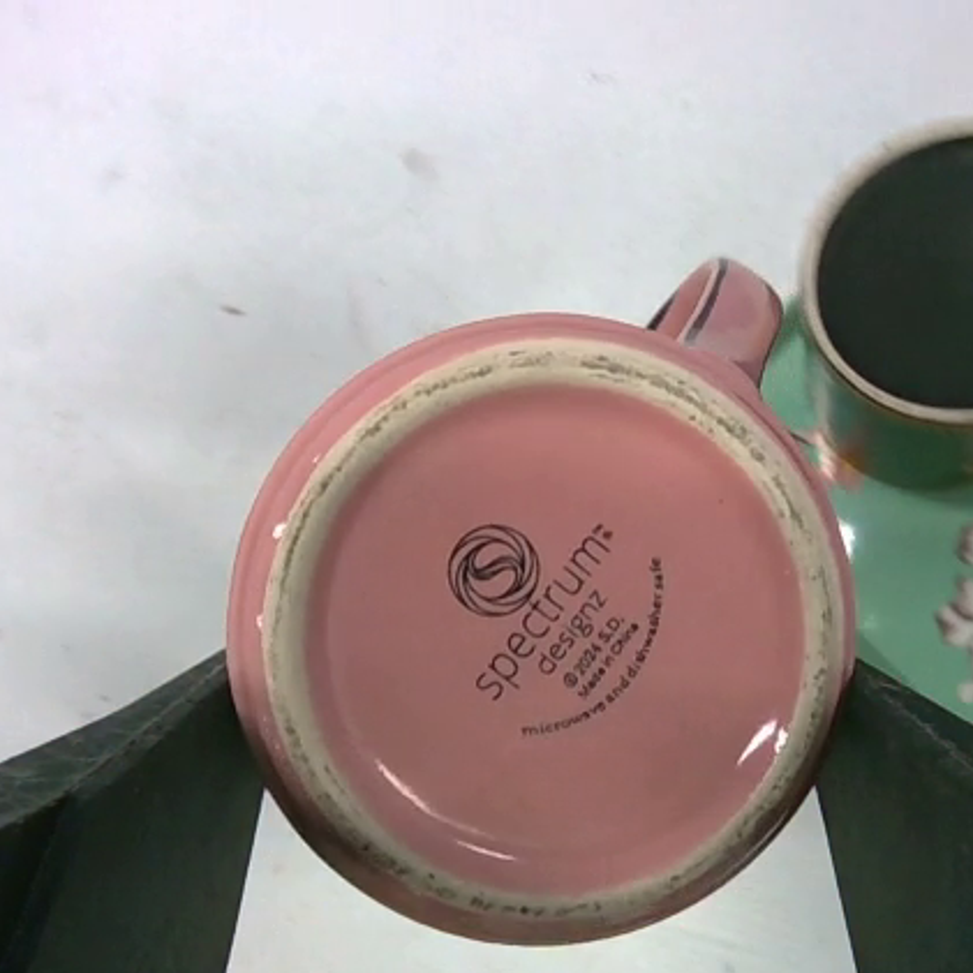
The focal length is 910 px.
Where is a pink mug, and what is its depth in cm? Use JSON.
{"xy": [539, 645], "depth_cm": 11.7}
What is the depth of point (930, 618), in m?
0.384
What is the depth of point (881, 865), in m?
0.113
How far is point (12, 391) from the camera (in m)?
0.532
